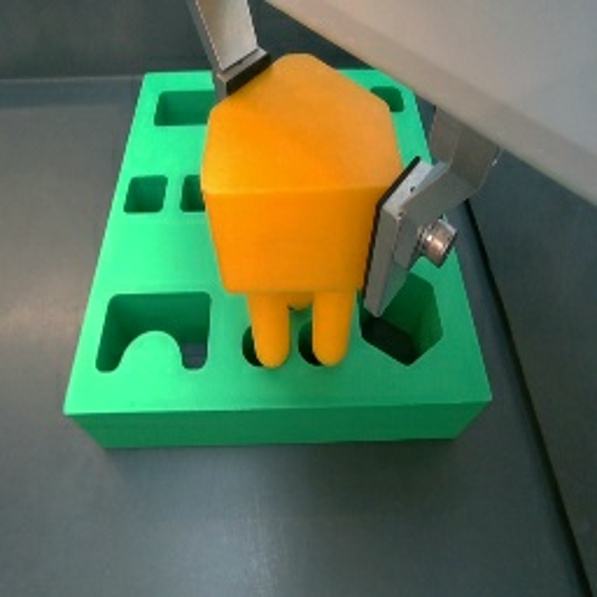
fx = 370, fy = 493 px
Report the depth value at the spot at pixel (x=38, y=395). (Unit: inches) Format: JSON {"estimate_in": 9.5}
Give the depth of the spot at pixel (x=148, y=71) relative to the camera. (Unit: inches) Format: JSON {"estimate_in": 15.4}
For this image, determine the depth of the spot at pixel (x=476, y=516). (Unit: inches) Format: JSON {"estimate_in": 8.4}
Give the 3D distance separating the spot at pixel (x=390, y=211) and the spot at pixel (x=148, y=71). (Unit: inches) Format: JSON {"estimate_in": 14.8}
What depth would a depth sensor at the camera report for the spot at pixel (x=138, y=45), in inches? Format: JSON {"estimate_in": 14.8}
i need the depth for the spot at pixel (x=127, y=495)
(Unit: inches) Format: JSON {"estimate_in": 8.5}
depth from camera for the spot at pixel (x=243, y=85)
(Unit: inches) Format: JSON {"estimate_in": 5.6}
